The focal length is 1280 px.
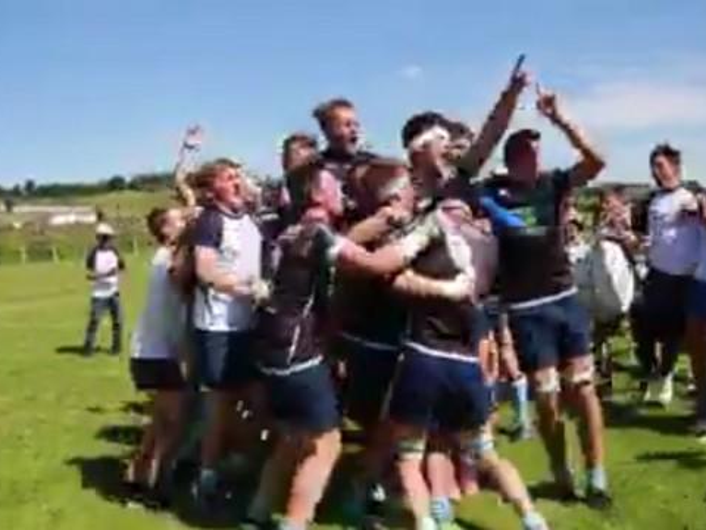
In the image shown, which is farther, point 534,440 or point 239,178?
point 534,440

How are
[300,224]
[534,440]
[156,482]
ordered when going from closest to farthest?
[300,224] < [156,482] < [534,440]

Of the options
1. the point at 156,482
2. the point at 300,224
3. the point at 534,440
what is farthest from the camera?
the point at 534,440

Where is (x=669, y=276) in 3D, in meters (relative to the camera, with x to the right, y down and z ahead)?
(2.58, 0.09, 10.39)

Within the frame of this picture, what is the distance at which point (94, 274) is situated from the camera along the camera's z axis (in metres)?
17.3

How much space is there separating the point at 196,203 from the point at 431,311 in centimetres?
223

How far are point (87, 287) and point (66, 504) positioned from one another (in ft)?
90.5

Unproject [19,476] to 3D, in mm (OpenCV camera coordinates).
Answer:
(-2279, 1444, 8790)

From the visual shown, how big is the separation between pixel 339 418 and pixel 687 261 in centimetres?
440

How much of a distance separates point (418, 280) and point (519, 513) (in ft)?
4.37

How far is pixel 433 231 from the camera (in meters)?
6.29

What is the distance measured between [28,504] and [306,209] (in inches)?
112

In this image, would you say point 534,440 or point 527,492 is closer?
point 527,492

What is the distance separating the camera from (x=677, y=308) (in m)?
10.6

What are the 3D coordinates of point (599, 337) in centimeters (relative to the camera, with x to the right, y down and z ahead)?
(222, 66, 1155)

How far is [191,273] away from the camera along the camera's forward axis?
7.49 metres

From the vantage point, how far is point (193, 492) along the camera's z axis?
26.2ft

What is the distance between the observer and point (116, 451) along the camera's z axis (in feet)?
31.7

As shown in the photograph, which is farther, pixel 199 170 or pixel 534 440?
pixel 534 440

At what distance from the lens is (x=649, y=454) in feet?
29.9

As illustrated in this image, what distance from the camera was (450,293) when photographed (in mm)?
6281

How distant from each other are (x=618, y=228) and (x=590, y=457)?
4046 millimetres

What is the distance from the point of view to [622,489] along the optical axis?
7.94m
